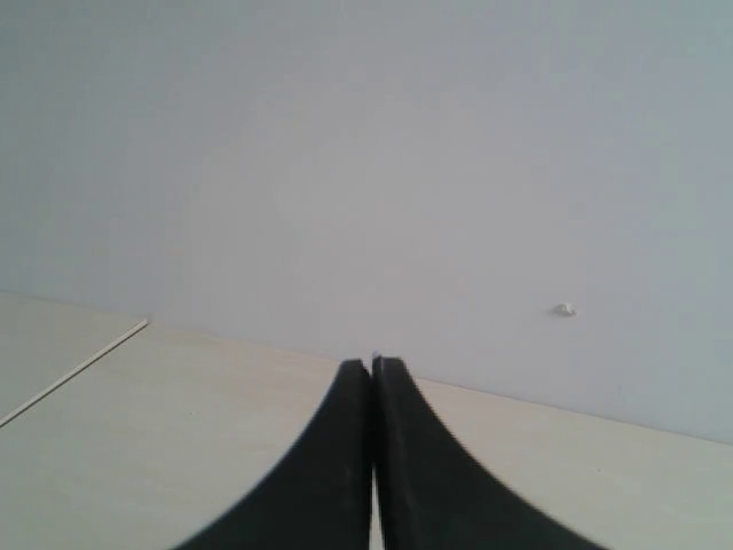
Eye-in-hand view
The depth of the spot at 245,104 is 66.0 centimetres.
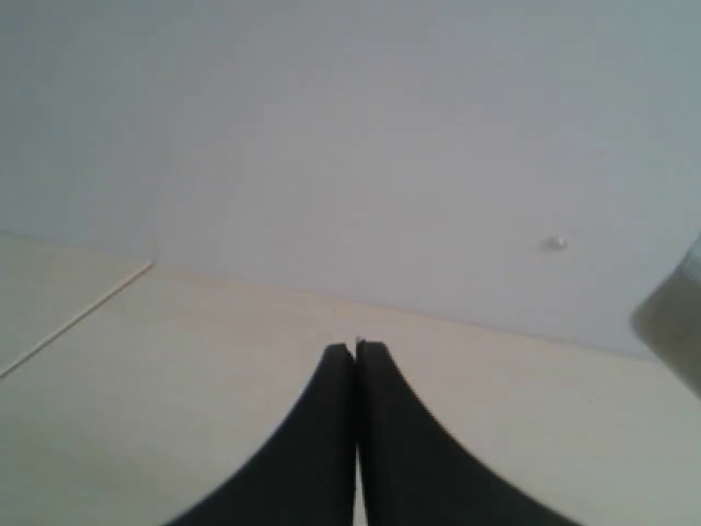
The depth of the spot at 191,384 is 52.7 centimetres.
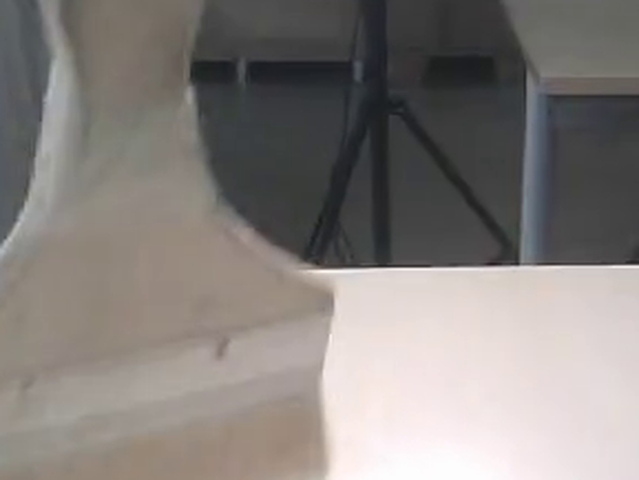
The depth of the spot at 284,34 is 360.7 centimetres.
